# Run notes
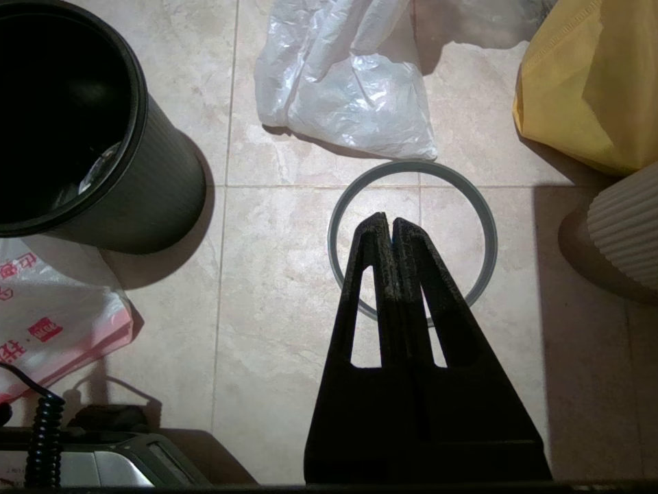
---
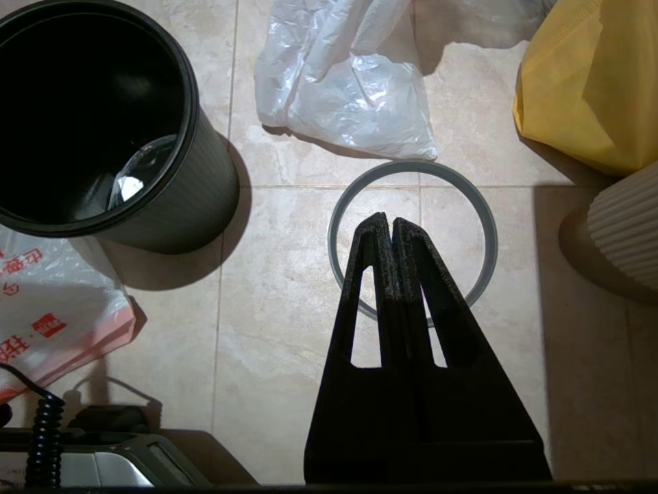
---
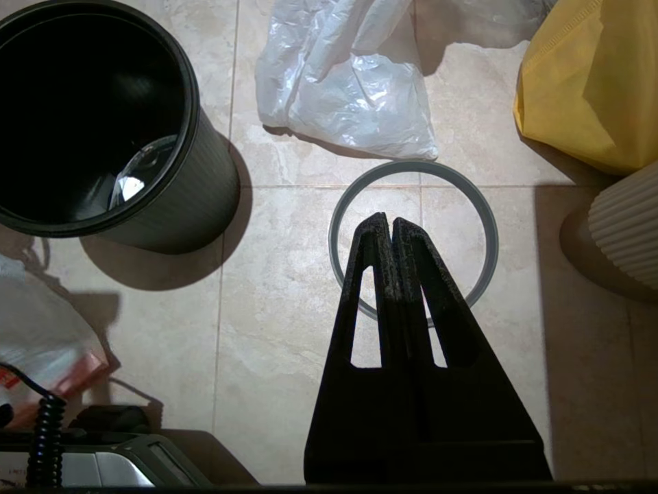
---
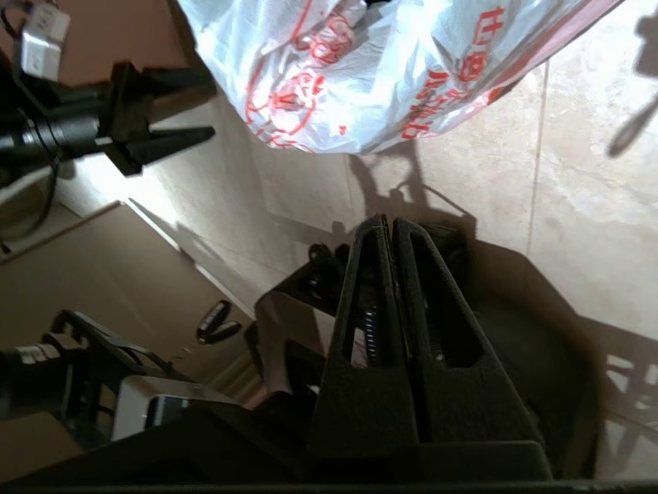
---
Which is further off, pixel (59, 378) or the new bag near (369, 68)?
That would be pixel (59, 378).
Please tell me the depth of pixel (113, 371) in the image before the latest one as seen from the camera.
Around 66.8 centimetres.
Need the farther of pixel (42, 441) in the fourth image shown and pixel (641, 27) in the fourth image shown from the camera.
The farther one is pixel (42, 441) in the fourth image shown.
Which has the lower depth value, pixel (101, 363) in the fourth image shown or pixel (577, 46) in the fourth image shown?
Should be pixel (577, 46) in the fourth image shown.
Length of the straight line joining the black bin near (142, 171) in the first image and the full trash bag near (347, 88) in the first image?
30.0 centimetres or so.
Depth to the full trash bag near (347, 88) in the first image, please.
62.0 centimetres.
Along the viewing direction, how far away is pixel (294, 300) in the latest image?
Around 55.4 centimetres.
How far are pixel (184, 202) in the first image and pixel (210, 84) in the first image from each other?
Best guess: 23.0 centimetres.
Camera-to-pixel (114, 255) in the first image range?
Maybe 69.5 centimetres.
